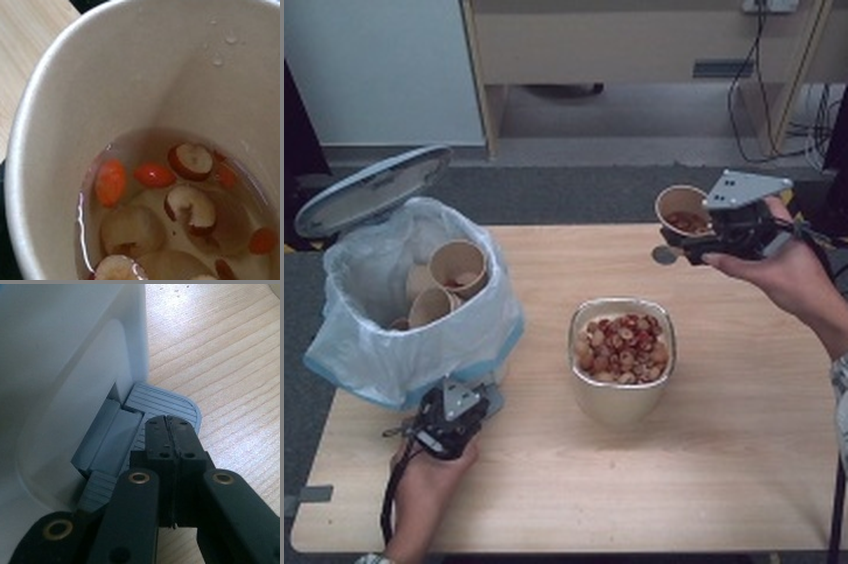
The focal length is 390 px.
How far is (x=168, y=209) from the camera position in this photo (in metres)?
0.128

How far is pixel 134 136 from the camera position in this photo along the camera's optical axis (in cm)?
14.1

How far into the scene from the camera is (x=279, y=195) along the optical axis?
12.5cm

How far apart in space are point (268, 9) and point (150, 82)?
0.148ft

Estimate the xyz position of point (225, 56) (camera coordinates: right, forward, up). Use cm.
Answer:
(2.6, 11.3, 2.5)

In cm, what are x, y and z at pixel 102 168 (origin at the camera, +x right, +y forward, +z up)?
(-1.2, 13.0, -0.9)

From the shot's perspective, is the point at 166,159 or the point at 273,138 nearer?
the point at 273,138

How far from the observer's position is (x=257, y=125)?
0.125m

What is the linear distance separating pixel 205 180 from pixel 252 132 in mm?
25

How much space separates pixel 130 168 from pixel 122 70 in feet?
0.135

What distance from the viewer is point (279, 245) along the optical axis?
12.1 cm

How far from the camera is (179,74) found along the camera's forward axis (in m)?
0.124

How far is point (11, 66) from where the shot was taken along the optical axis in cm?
46.0

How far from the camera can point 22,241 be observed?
0.065 meters

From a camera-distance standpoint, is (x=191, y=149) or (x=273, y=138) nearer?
(x=273, y=138)

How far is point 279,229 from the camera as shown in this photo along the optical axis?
0.124m

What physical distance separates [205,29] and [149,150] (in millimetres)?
54

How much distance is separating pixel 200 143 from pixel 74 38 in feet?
0.260

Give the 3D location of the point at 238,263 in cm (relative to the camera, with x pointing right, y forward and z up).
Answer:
(3.0, 12.0, -3.7)

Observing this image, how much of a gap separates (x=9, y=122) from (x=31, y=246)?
0.366m

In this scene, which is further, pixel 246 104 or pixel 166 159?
pixel 166 159
